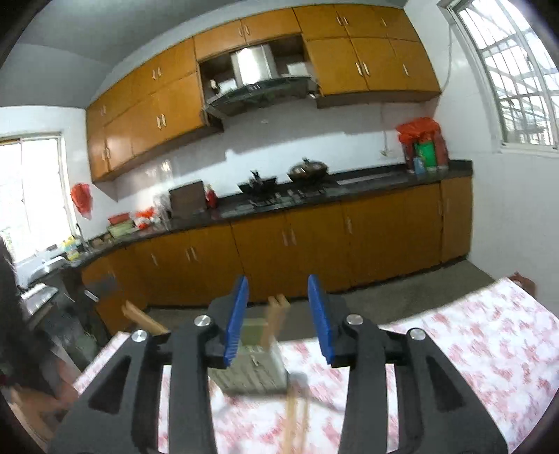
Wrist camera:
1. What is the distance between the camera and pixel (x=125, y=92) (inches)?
55.9
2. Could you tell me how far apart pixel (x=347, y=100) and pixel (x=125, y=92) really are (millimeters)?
2146
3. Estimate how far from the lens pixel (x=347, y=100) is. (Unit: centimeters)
150.9
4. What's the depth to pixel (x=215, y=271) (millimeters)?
1576
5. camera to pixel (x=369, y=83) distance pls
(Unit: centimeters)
126.3
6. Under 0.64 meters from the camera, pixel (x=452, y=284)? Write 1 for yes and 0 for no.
0
